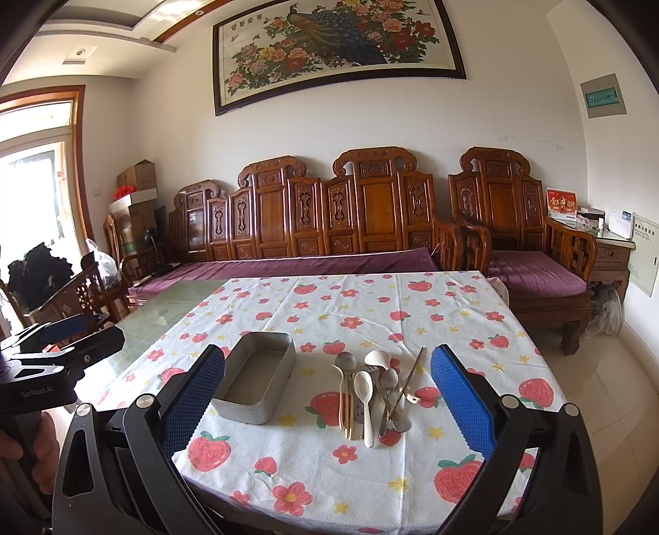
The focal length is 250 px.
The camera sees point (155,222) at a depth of 1839 millimetres.
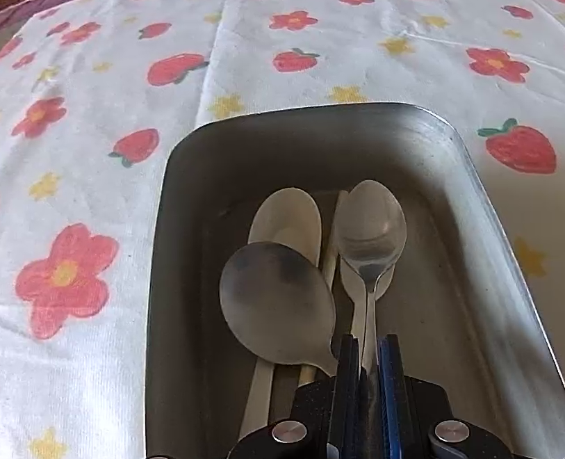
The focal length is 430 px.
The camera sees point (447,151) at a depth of 172 millimetres.
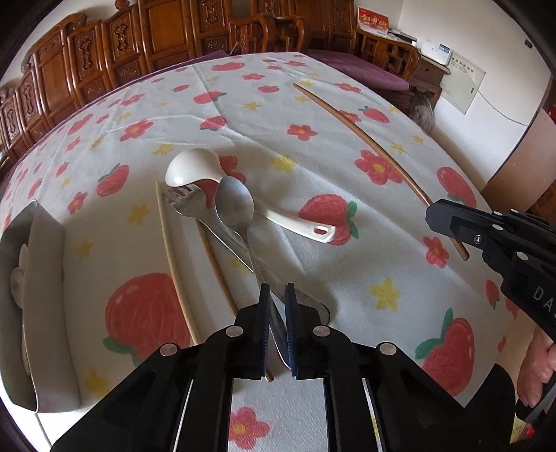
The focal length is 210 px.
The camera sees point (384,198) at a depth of 189 millimetres.
